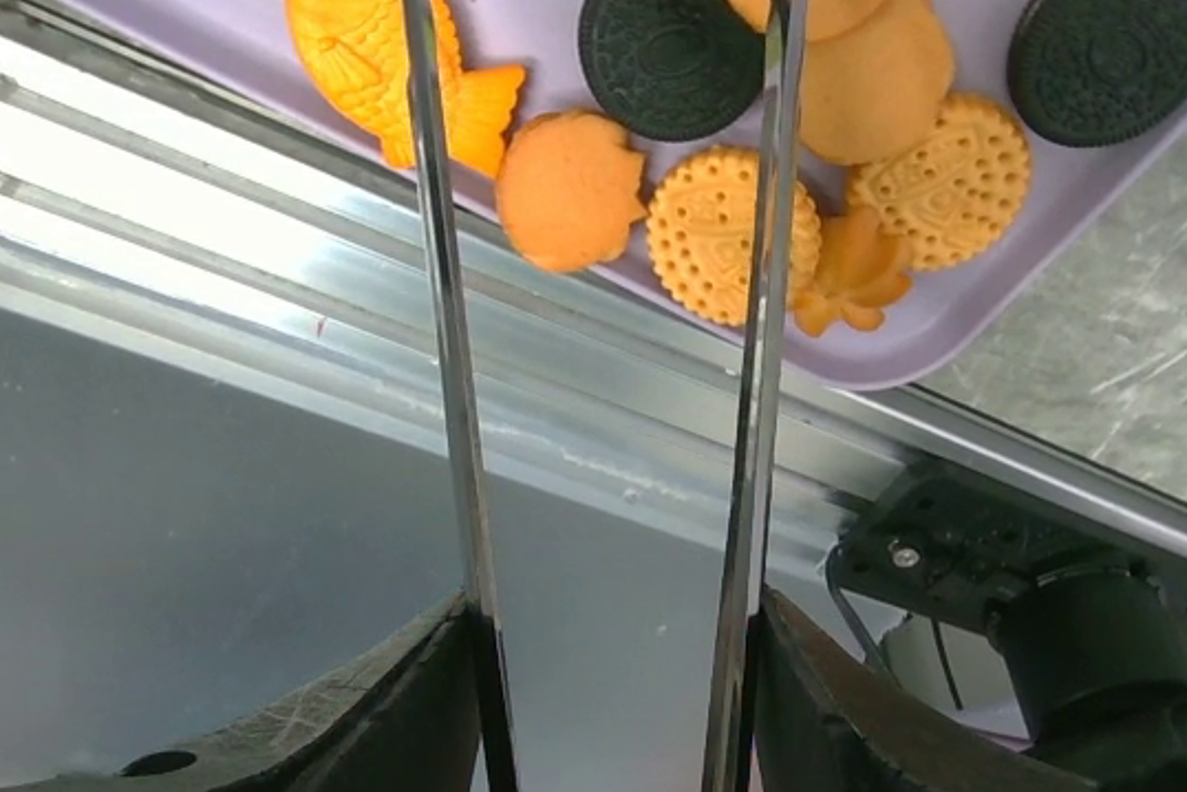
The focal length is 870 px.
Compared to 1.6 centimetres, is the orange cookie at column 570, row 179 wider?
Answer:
yes
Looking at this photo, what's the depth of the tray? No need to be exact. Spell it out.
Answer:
twenty-one centimetres
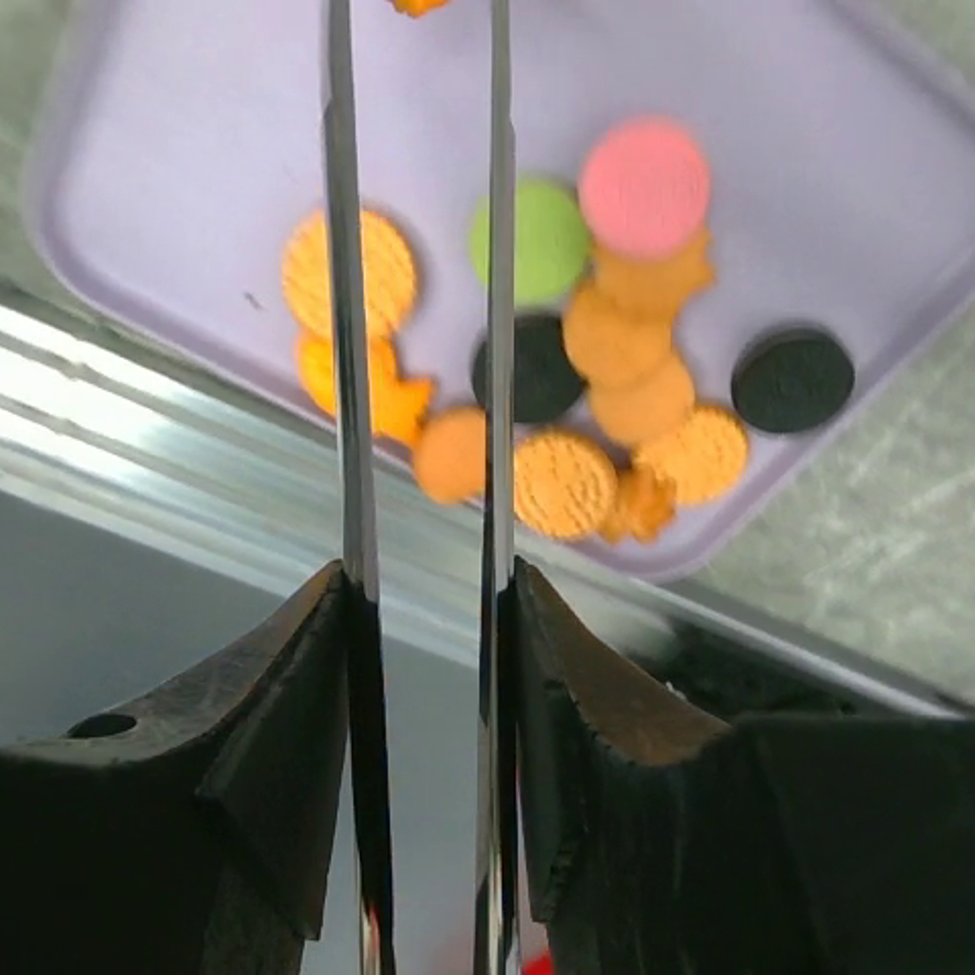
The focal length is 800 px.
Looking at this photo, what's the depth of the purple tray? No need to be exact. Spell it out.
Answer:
twenty-eight centimetres
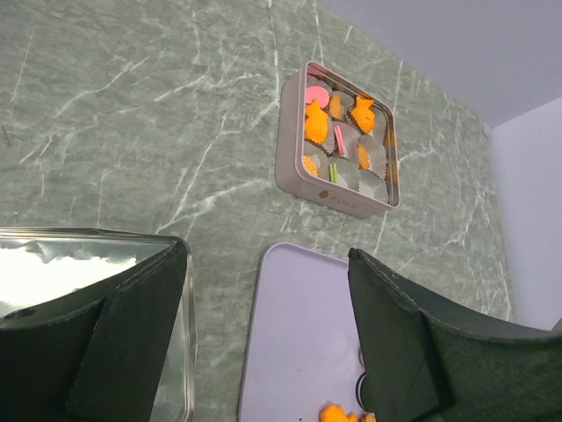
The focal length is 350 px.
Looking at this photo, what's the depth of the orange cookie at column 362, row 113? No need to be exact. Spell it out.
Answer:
fifty-four centimetres
